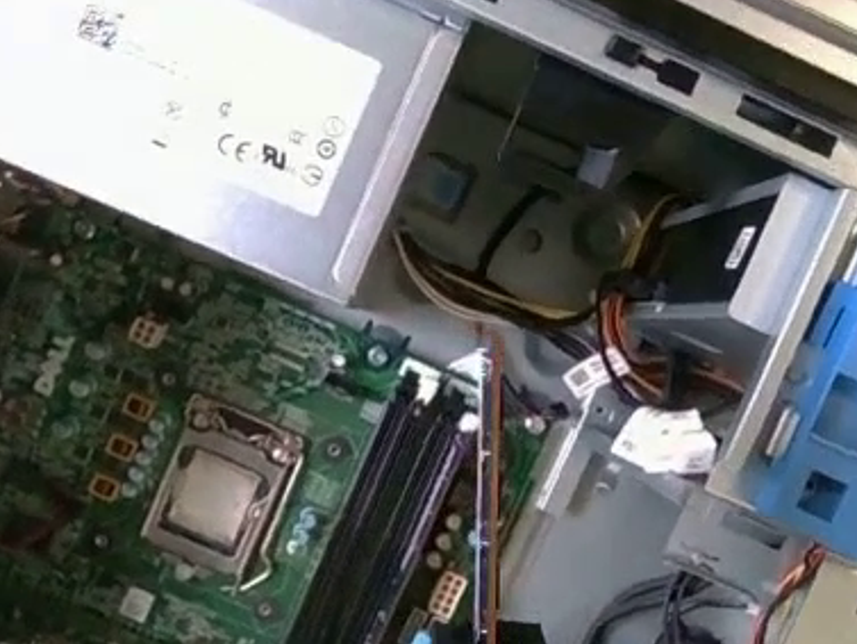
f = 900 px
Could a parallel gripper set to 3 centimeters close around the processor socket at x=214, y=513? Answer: no
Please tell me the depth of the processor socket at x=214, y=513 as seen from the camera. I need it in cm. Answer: about 37.6 centimeters
